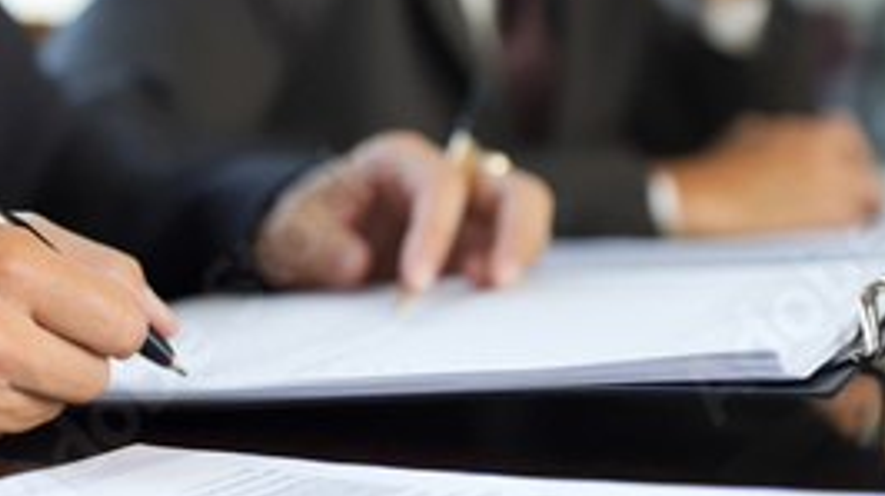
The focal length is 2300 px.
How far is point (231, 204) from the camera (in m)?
0.88
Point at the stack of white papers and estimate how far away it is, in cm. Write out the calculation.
Pixel: (520, 331)
Endpoints: (114, 371), (860, 311)
Size in pixels = √((860 − 114)² + (371 − 311)²) = 748 px
Physical size ≈ 22.1 cm
Depth = focal length × physical size ÷ size in pixels = 2300 × 22.1 ÷ 748 = 68.0 cm
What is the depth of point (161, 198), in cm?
92.5
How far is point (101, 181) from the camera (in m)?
0.96
